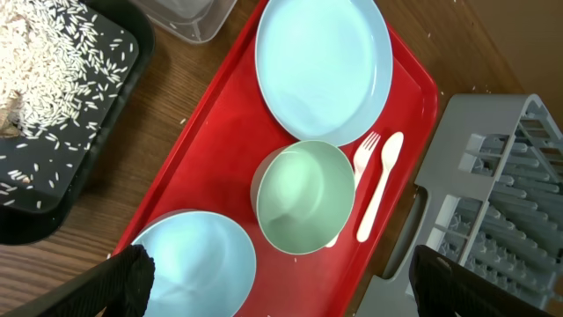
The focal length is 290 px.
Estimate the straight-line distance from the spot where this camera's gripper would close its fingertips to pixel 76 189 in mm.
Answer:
198

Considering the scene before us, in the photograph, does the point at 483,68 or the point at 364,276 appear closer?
the point at 364,276

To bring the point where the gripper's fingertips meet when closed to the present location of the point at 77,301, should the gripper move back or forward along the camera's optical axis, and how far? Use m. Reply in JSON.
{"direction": "back", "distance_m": 0.033}

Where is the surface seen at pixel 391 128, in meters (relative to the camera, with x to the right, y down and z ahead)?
(0.151, -0.043, 0.396)

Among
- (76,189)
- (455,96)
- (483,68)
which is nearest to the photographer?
(76,189)

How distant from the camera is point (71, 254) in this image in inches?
9.49

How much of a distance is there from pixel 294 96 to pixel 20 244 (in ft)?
0.859

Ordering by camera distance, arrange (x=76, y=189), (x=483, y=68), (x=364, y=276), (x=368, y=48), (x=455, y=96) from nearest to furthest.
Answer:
1. (x=76, y=189)
2. (x=368, y=48)
3. (x=364, y=276)
4. (x=455, y=96)
5. (x=483, y=68)

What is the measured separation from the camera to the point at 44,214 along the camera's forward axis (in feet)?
0.735

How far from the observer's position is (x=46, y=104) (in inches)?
8.50

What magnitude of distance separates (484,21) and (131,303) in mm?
610

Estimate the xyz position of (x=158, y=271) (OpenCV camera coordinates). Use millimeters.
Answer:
(-119, 108, 273)

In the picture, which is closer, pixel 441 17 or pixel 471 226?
pixel 471 226

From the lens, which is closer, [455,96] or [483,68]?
[455,96]

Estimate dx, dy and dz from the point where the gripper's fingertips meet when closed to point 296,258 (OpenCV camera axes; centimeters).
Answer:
(1.9, 8.9, 25.7)

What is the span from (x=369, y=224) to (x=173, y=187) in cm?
26.1

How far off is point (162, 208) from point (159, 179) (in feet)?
0.101

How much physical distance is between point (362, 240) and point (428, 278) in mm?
329

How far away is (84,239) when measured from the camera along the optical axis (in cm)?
24.4

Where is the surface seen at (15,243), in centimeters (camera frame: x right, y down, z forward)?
(-18.1, 5.7, 19.2)

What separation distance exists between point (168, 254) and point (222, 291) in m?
0.066

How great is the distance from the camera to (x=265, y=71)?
0.296 m

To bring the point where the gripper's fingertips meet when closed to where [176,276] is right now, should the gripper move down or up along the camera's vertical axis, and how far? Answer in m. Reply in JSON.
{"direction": "down", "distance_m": 0.082}

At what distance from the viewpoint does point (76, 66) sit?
22.3cm

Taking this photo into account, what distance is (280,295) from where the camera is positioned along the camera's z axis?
13.71 inches

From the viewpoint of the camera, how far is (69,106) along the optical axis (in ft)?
0.734

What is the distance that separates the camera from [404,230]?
0.436 m
